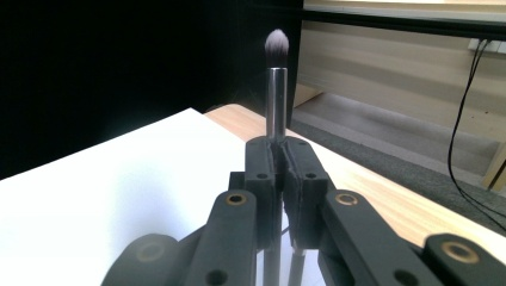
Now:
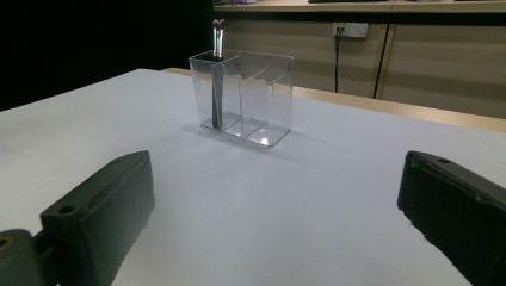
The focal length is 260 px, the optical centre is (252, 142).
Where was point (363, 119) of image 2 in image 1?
out of view
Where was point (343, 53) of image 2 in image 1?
[480, 74]
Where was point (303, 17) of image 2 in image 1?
[434, 28]
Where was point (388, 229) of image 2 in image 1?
out of view
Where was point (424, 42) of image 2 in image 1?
out of view
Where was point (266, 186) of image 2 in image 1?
out of view
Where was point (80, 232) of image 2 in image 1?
on the gripper
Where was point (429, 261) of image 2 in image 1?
out of view
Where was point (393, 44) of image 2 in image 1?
out of view
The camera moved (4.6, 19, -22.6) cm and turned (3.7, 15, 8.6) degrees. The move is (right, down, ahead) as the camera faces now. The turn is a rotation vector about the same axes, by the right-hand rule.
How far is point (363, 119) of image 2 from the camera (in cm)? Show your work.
Same point in image 1: out of view, so can't triangulate
Estimated depth: about 37.9 cm
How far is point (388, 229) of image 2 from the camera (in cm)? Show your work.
Same point in image 1: out of view, so can't triangulate
Estimated depth: about 21.4 cm
